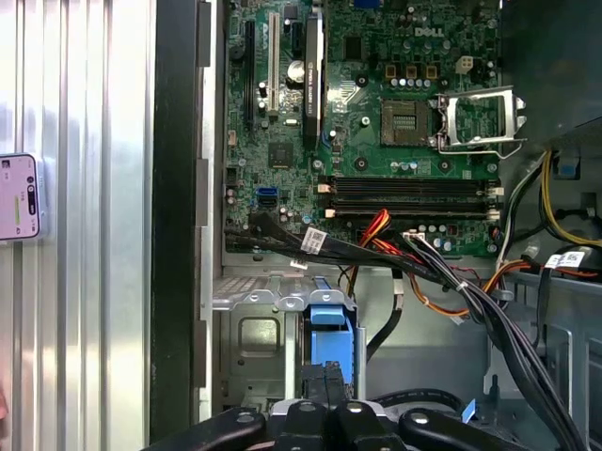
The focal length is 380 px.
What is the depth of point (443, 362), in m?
0.347
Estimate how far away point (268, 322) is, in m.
0.338
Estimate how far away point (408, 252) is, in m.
0.283
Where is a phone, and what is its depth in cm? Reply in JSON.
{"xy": [19, 197], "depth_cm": 32.8}
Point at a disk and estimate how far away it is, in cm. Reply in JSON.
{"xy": [328, 341], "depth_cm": 18.8}
